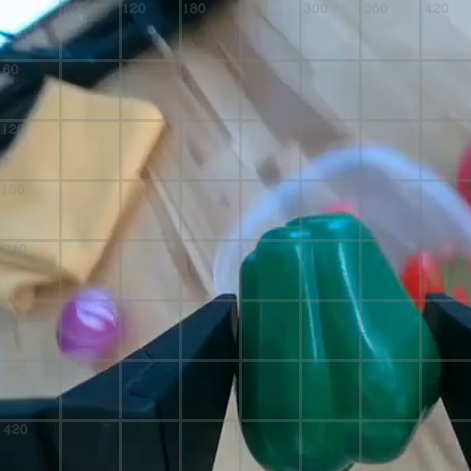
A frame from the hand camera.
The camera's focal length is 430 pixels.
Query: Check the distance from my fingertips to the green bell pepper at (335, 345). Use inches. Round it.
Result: Distance is 1 inch.
